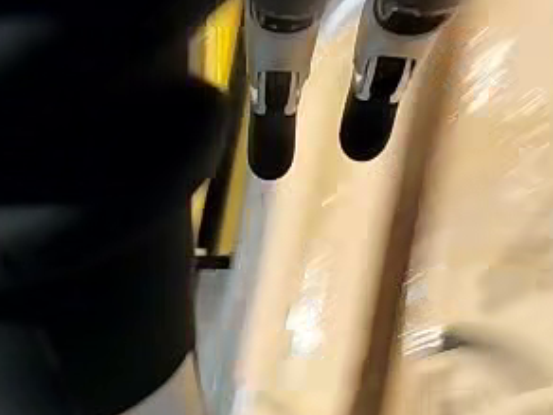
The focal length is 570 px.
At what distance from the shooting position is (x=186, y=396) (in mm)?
85

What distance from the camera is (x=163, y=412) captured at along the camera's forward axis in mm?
80

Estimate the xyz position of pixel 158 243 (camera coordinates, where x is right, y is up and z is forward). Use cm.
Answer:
(-1.4, -0.4, 6.6)

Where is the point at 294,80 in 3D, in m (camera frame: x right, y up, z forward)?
(0.004, 0.033, 0.156)

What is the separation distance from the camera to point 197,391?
0.091m

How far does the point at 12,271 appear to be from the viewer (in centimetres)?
5.9

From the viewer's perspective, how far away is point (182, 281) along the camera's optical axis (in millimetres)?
77

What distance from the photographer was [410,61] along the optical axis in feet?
0.510

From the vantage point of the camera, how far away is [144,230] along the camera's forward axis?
6.2 centimetres

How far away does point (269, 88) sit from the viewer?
0.155m

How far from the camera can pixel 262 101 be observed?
0.515 ft

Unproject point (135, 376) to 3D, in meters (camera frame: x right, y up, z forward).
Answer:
(-0.019, -0.023, 0.074)
